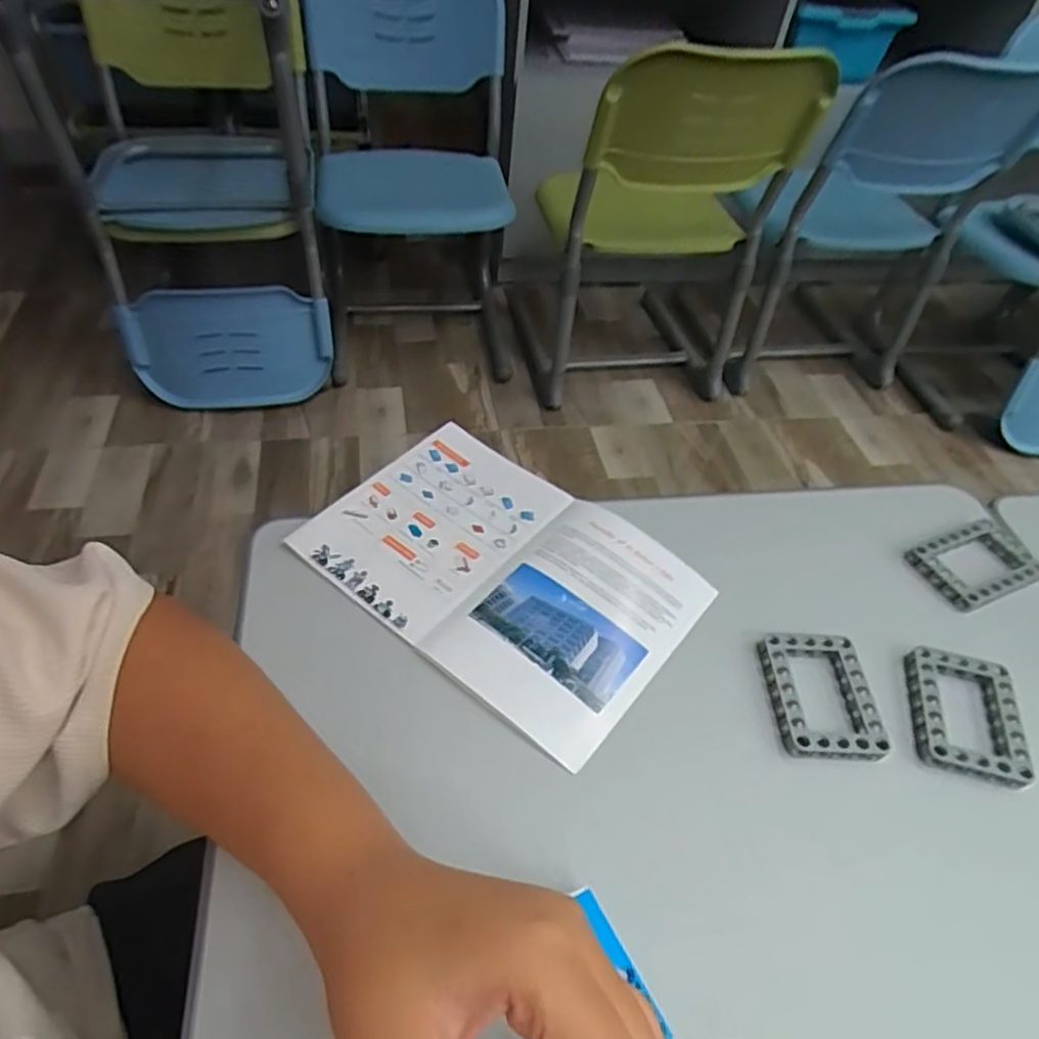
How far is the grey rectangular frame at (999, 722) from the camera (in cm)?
35.8
